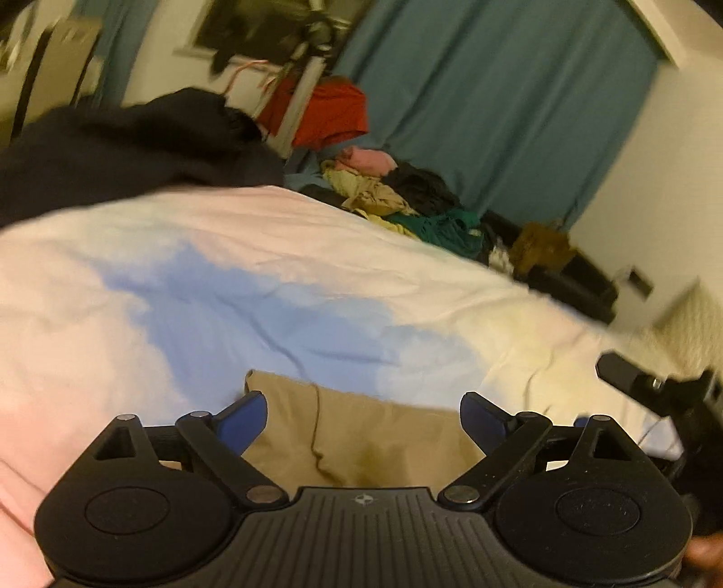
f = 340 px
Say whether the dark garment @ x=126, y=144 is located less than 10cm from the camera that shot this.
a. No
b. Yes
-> a. No
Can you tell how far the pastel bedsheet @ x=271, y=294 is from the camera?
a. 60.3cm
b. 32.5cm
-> b. 32.5cm
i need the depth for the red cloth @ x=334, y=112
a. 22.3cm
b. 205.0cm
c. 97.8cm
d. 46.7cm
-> c. 97.8cm
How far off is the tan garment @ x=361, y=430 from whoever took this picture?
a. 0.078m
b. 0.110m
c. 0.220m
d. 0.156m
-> c. 0.220m
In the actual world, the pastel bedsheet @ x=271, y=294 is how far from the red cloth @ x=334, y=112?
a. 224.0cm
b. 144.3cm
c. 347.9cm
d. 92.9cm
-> d. 92.9cm
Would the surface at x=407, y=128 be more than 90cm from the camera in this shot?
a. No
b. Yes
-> b. Yes
